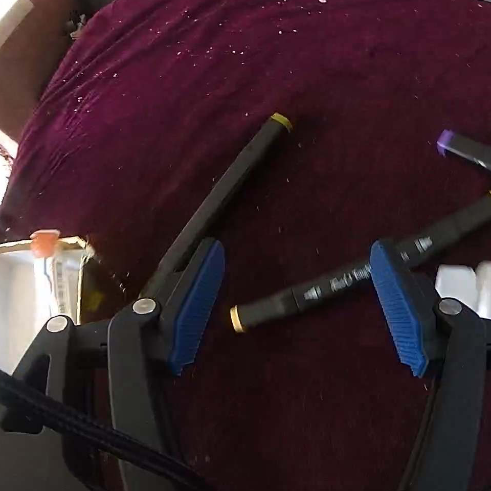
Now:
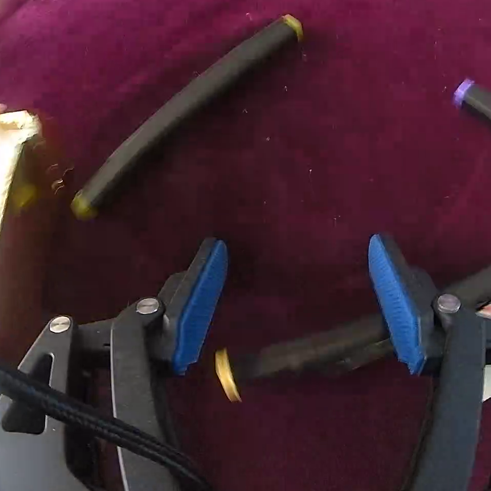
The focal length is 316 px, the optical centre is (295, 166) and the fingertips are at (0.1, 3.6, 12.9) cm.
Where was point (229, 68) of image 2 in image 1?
[239, 171]
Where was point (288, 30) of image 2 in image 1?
[279, 126]
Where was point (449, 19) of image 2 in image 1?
[427, 56]
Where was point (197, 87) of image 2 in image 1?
[217, 192]
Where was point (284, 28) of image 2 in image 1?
[276, 125]
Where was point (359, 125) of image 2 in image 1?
[355, 195]
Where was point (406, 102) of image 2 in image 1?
[394, 161]
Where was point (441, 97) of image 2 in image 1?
[426, 148]
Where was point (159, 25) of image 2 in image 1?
[176, 131]
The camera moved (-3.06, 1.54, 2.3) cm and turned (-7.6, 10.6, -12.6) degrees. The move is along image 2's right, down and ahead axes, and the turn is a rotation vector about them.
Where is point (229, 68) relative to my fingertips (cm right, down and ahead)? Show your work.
In image 1: (239, 171)
Lens distortion: small
With the camera's turn undone = (239, 171) rotated by (7.6, -10.6, 12.6) degrees = (181, 108)
Disparity in x = 181 - 229 = -48 px
Pixels from centre = 181 - 295 = -114 px
Depth = (focal length * move right - pixels from centre * move ahead) / disparity = (316 * (-3.06) - (-114) * 2.3) / (-48) = (-966.96 - (-262.2)) / (-48) = -704.76 / (-48) = 14.7 cm
Right of the camera: about -3.3 cm
Down from the camera: about -4.8 cm
From the fingertips = (right, down, depth) - fingertips = (-3.3, -4.8, 14.7) - (0.1, 3.6, 12.9) = (-3.4, -8.4, 1.8) cm
Would closing now pinch that exact spot? no
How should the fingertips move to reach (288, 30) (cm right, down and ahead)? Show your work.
In image 1: (279, 126)
Lens distortion: small
With the camera's turn undone = (279, 126) rotated by (7.6, -10.6, 12.6) degrees = (233, 72)
Disparity in x = 233 - 288 = -55 px
Pixels from centre = 233 - 295 = -62 px
Depth = (focal length * move right - pixels from centre * move ahead) / disparity = (316 * (-3.06) - (-62) * 2.3) / (-55) = (-966.96 - (-142.6)) / (-55) = -824.36 / (-55) = 15.0 cm
Right of the camera: about -0.4 cm
Down from the camera: about -6.9 cm
From the fingertips = (right, down, depth) - fingertips = (-0.4, -6.9, 15.0) - (0.1, 3.6, 12.9) = (-0.5, -10.5, 2.1) cm
Would closing now pinch that exact spot? no
